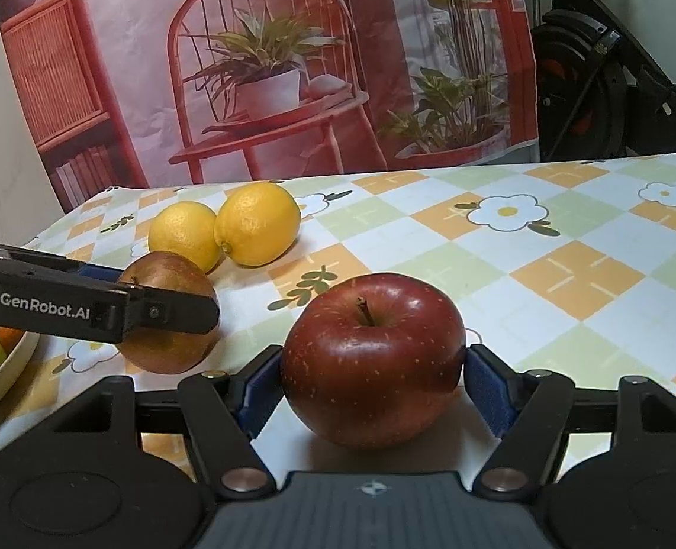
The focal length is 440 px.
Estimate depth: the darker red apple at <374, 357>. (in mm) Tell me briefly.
115 mm or so.
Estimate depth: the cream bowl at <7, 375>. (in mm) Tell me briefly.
235 mm or so.
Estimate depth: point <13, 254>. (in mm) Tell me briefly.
202 mm or so.
